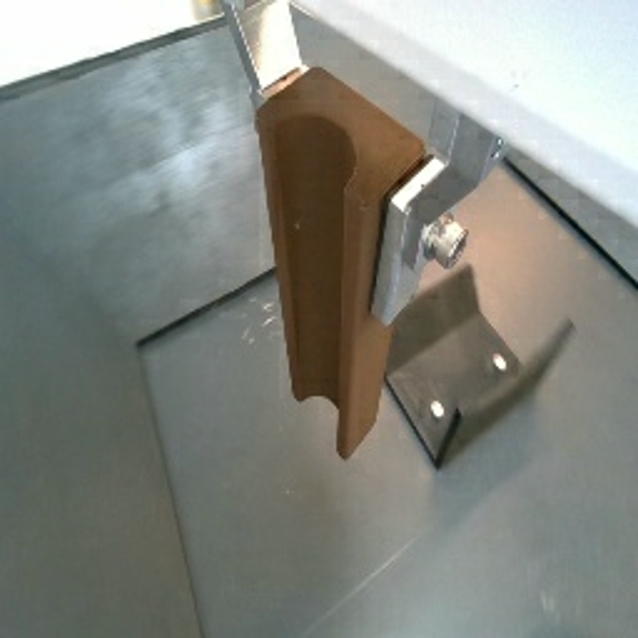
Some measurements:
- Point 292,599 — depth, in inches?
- 11.4 inches
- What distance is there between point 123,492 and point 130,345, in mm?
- 128 millimeters
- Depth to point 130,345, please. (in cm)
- 38.5 centimeters
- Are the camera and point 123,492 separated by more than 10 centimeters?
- yep
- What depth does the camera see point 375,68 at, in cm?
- 46.9 centimeters
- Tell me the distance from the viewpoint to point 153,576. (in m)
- 0.271 meters
